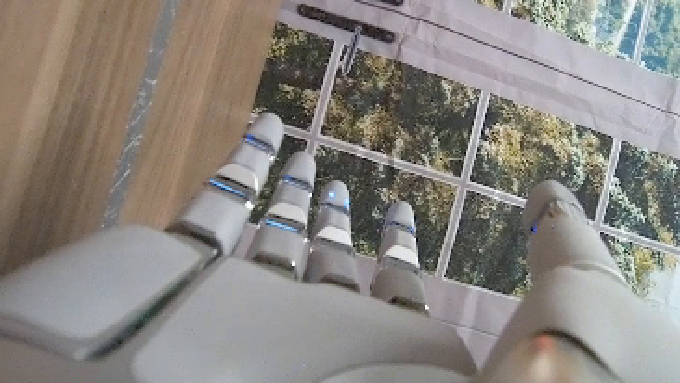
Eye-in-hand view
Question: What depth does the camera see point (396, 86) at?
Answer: Approximately 522 mm.

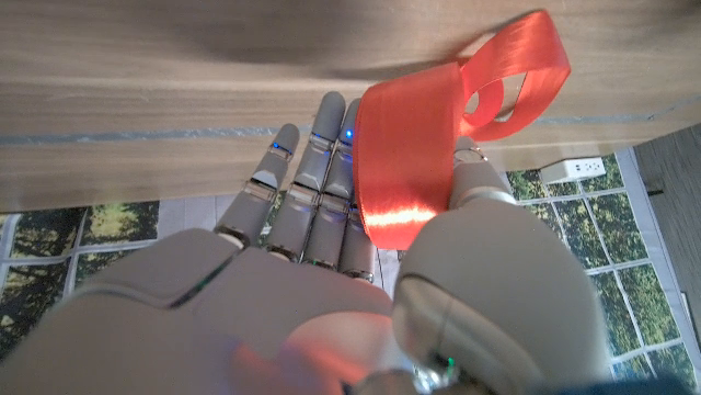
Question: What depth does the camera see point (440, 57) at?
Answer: Approximately 225 mm.

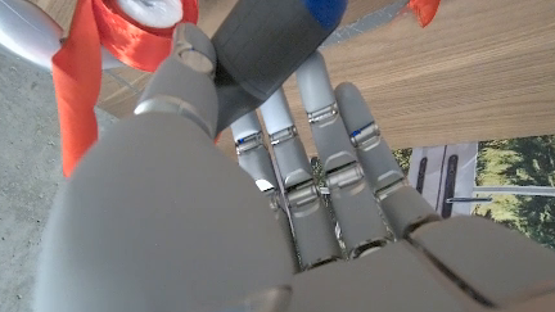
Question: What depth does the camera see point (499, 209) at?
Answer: Approximately 392 mm.

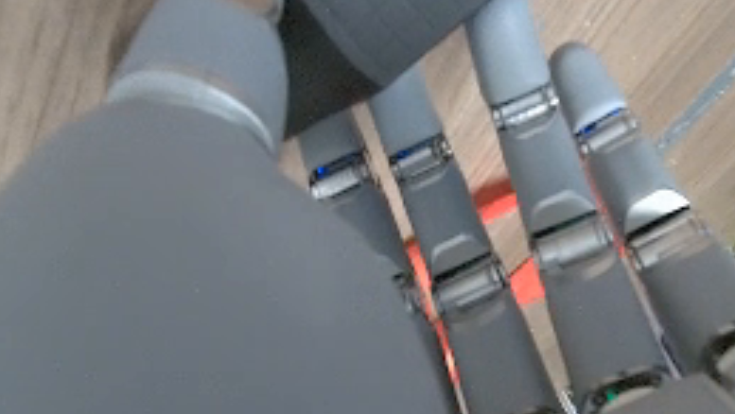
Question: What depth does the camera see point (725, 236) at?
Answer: Approximately 508 mm.

